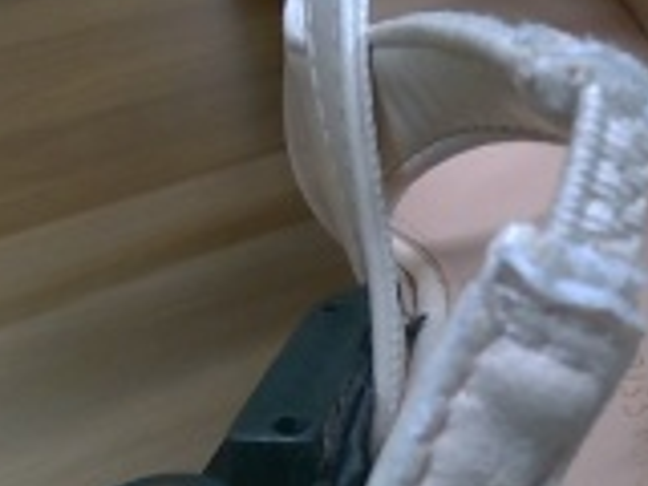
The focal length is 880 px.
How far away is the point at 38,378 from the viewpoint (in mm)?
234

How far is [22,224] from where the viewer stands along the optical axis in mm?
261

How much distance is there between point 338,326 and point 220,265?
16.2cm

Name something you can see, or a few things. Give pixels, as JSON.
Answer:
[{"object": "sandal", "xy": [617, 483]}]

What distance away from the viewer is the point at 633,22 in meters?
0.166

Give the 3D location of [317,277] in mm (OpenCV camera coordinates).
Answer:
(-1, 10, 251)

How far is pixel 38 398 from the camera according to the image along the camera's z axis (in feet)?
0.756

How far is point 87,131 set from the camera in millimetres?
287

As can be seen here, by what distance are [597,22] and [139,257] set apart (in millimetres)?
141

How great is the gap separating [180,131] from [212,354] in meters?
0.080

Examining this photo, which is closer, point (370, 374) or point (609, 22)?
point (370, 374)

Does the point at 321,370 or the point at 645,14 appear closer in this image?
the point at 321,370

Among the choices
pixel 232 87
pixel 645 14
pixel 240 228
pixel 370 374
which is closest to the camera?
pixel 370 374

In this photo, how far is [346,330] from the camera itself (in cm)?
9.5

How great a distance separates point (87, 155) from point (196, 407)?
0.092 metres

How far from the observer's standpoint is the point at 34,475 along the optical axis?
0.713ft

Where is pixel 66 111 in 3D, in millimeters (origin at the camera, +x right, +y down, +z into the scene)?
(-75, -39, 292)

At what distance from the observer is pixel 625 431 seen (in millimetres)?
119
